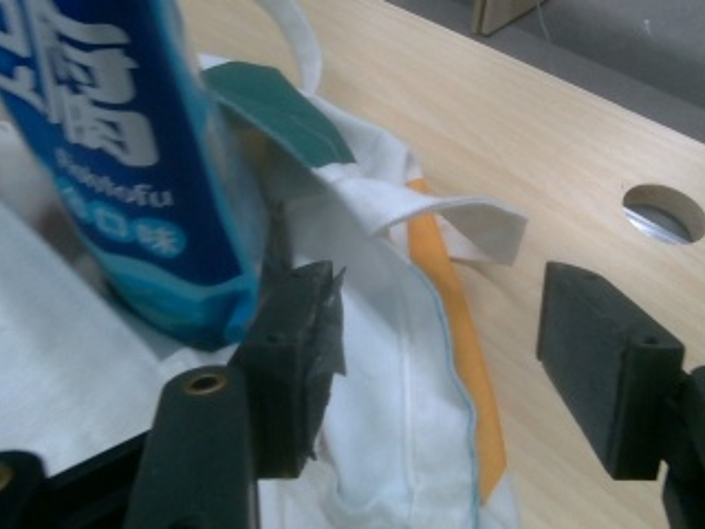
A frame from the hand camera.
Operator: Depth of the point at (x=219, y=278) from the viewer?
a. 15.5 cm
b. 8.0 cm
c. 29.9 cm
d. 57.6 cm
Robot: a
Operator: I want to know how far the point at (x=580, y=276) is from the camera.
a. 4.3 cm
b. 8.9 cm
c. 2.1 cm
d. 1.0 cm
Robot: b
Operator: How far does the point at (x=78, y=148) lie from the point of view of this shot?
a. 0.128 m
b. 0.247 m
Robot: a
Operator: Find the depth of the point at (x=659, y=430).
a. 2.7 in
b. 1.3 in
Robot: a
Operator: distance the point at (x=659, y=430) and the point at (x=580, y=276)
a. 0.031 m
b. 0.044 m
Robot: a
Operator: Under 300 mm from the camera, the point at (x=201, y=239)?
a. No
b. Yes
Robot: b
